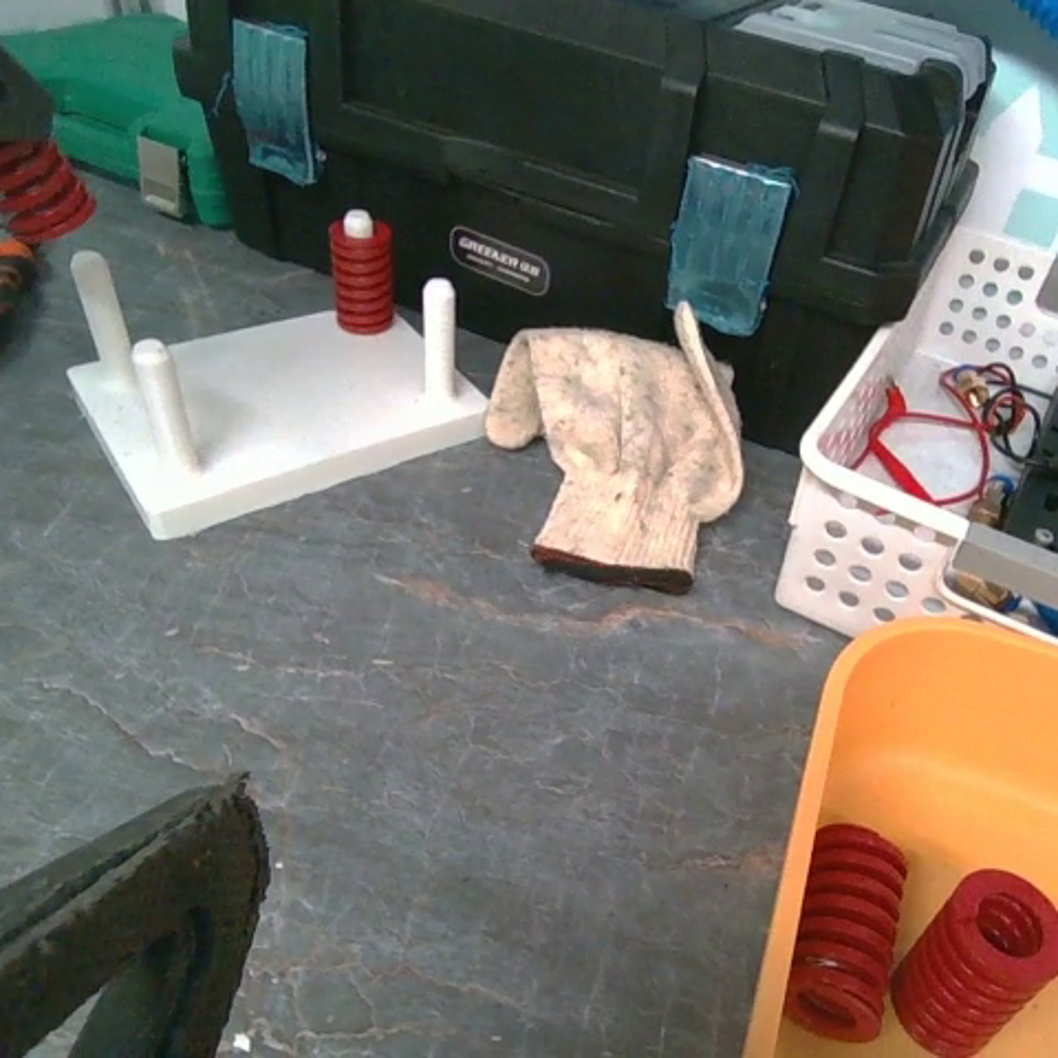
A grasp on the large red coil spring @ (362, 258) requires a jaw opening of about 2.8 cm.
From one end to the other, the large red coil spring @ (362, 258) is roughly 5.9 cm.
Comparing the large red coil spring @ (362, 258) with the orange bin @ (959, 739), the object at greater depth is the large red coil spring.
